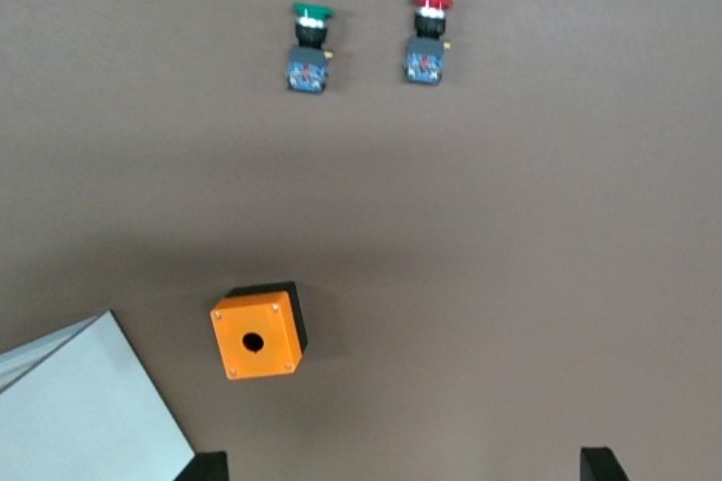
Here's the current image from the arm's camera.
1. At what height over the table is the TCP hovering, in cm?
The tips are 46.7 cm up.
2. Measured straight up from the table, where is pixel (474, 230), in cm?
Its height is 0.0 cm.
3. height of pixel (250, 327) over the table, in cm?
Its height is 6.2 cm.
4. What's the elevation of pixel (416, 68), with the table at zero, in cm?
It's 2.7 cm up.
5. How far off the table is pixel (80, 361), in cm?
It's 8.6 cm up.
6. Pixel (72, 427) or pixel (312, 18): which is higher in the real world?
It's pixel (72, 427).
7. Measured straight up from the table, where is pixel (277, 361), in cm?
Its height is 6.2 cm.
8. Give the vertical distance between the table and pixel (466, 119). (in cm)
Its height is 0.0 cm.
